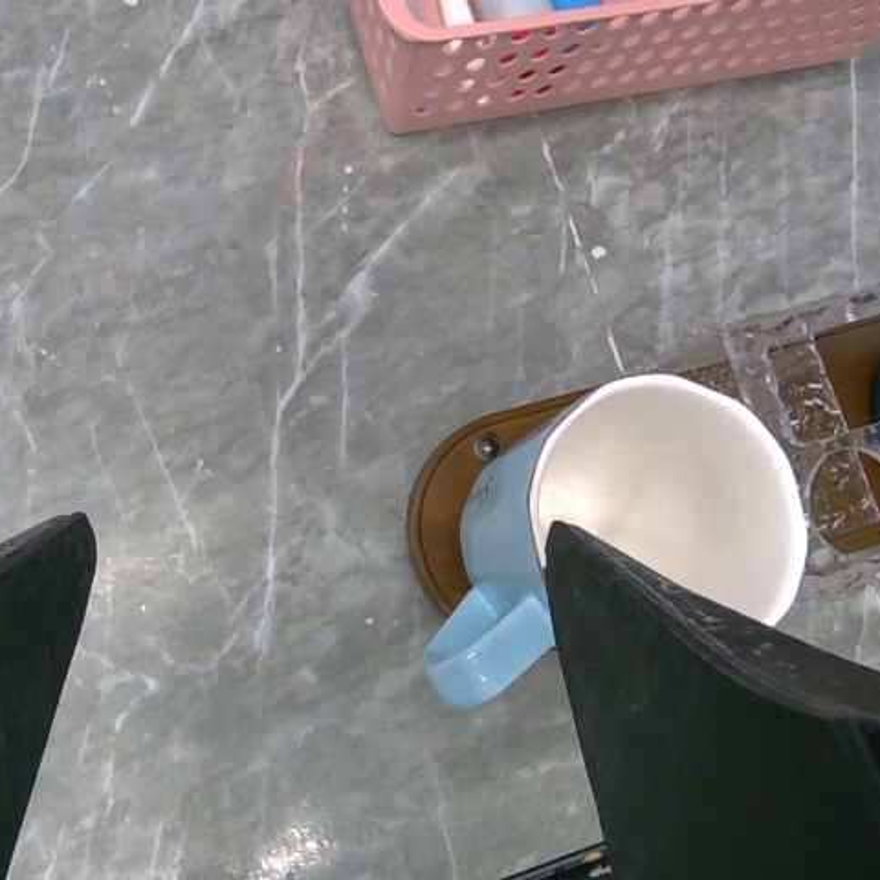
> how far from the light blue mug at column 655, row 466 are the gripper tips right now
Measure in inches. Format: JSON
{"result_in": 5.6}
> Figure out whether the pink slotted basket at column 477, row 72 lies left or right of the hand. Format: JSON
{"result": "right"}
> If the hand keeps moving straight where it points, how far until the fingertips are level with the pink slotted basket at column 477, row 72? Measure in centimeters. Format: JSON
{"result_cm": 25.8}
